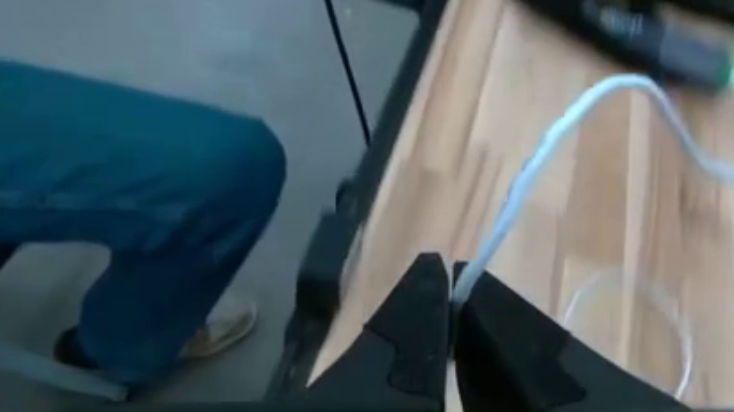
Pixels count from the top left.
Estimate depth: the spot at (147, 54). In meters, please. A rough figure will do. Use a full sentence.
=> Along the camera's viewing axis, the spot at (147, 54) is 1.47 m out.
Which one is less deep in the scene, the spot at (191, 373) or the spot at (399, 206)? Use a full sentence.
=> Between the spot at (191, 373) and the spot at (399, 206), the one more in the foreground is the spot at (399, 206).
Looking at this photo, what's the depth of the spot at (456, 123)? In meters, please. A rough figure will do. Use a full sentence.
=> The camera depth at the spot at (456, 123) is 0.46 m.
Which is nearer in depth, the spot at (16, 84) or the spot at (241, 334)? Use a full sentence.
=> Between the spot at (241, 334) and the spot at (16, 84), the nearer to the camera turns out to be the spot at (16, 84).
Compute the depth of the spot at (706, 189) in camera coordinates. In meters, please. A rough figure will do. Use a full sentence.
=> The camera's distance to the spot at (706, 189) comes out to 0.46 m.
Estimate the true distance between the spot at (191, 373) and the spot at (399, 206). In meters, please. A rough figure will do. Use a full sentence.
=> The actual distance between the spot at (191, 373) and the spot at (399, 206) is close to 0.80 m.
